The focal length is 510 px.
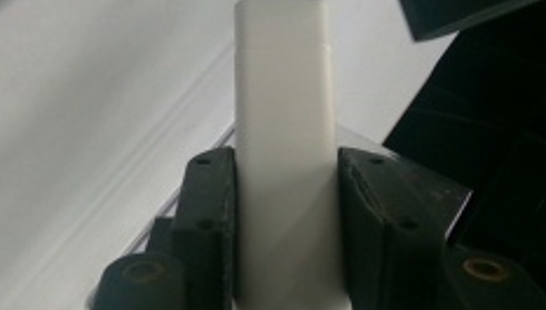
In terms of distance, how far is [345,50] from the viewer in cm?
30.1

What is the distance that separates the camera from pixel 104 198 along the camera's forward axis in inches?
7.04

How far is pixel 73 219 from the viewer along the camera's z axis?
171 millimetres

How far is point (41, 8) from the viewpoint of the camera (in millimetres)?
119

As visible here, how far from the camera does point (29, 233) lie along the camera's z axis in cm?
15.6

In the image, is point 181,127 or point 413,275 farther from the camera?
point 181,127

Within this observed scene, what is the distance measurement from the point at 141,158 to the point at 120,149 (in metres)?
0.014

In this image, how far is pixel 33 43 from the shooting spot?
0.122m

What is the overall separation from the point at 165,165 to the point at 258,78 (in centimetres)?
12.4

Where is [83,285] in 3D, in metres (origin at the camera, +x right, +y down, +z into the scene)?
(-0.075, 0.051, 0.196)

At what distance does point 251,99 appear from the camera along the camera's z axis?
0.085 meters

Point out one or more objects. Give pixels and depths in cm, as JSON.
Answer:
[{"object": "stick", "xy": [284, 186], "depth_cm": 7.9}]

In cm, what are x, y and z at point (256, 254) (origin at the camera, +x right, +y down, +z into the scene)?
(-0.3, 1.5, 7.6)

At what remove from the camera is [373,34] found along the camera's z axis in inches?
12.72

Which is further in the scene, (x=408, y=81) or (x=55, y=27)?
(x=408, y=81)

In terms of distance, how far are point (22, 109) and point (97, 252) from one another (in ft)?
0.265

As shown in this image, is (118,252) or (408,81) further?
(408,81)
